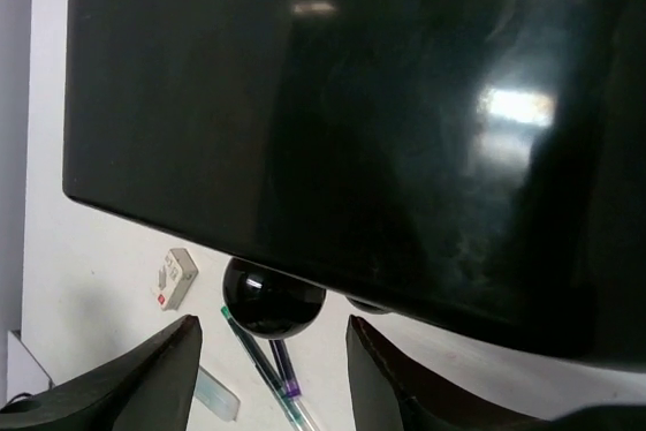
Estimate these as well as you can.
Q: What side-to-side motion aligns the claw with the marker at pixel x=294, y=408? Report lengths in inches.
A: 0.3 right
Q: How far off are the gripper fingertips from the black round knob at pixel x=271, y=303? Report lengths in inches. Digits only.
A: 1.0
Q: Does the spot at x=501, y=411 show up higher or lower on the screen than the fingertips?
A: lower
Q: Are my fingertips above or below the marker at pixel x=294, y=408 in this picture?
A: above
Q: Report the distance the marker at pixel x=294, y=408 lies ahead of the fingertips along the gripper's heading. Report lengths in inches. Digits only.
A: 2.2
